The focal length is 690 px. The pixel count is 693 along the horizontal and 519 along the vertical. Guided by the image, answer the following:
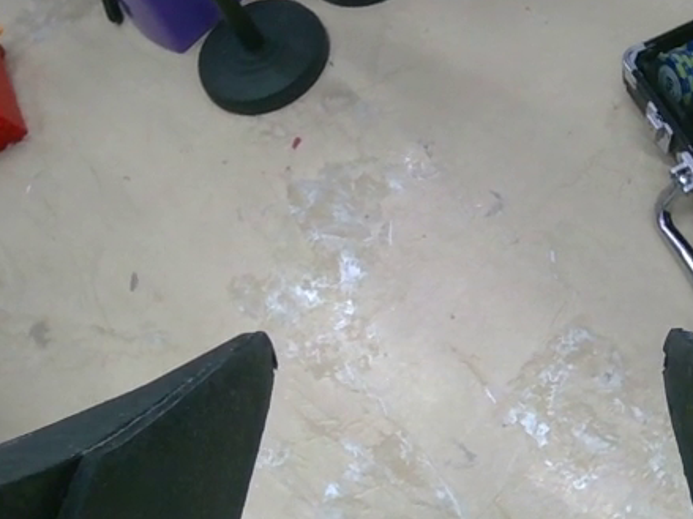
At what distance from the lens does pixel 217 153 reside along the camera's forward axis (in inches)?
22.17

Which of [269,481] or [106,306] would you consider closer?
[269,481]

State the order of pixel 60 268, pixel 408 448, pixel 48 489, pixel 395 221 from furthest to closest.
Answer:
pixel 60 268 → pixel 395 221 → pixel 408 448 → pixel 48 489

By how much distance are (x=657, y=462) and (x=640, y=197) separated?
0.17m

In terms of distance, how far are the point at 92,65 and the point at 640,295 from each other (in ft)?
1.68

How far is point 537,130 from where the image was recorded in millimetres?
477

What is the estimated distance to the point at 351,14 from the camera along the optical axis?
22.81 inches

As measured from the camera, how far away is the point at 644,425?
374 millimetres

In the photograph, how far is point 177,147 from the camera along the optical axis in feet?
1.90

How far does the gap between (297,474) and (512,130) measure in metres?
0.28

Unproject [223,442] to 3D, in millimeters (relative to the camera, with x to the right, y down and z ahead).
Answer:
(-21, 32, 127)

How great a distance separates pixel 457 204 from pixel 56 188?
33.5cm

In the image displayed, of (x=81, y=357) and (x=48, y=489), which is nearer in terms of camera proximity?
(x=48, y=489)

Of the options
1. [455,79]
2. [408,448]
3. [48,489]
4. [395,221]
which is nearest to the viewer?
[48,489]

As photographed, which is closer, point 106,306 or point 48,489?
point 48,489

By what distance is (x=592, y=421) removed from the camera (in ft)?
1.26

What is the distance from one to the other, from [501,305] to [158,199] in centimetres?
28.5

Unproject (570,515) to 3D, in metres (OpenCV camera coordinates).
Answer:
(0.126, 0.145, 0.370)

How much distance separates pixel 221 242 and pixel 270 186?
54 millimetres

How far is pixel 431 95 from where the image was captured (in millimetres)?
519

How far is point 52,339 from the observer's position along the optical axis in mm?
541

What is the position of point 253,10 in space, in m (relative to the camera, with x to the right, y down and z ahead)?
(-0.075, -0.208, 0.594)

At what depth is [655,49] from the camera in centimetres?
43.2
